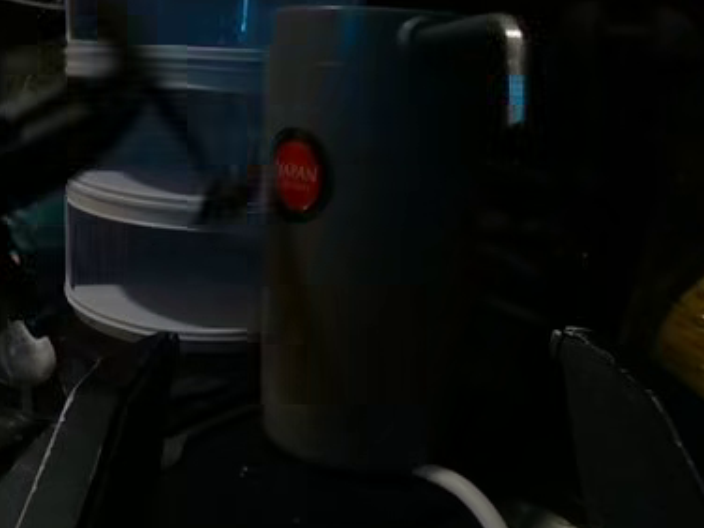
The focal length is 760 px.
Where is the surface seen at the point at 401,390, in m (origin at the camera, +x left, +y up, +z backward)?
(-0.025, -0.064, -0.396)

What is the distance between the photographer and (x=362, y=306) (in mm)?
381

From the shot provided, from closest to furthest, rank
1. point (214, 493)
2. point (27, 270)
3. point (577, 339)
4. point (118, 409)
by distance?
point (118, 409)
point (577, 339)
point (27, 270)
point (214, 493)

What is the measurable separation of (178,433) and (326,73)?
0.218 meters

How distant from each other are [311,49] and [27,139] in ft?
0.494

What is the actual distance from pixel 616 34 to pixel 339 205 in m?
0.203

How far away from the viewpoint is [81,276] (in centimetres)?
55.5

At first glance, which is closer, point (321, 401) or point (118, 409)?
point (118, 409)

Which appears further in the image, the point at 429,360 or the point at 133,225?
the point at 133,225

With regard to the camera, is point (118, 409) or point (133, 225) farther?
point (133, 225)

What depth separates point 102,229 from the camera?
53.3 centimetres

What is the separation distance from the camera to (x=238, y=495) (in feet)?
1.262

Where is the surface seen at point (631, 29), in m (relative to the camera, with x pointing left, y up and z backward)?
(-0.158, 0.134, -0.436)

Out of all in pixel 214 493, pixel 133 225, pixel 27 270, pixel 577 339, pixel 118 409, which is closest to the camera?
pixel 118 409

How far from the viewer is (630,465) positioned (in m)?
0.090

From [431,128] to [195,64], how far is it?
21.5cm

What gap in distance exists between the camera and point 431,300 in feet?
1.267

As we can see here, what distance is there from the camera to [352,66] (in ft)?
1.162

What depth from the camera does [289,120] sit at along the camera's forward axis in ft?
1.243

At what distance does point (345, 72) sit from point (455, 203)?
8.4cm

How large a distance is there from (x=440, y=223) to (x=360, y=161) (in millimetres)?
51

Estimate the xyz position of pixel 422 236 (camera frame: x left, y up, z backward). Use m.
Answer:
(-0.034, 0.014, -0.374)

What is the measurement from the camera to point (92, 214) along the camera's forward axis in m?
0.526
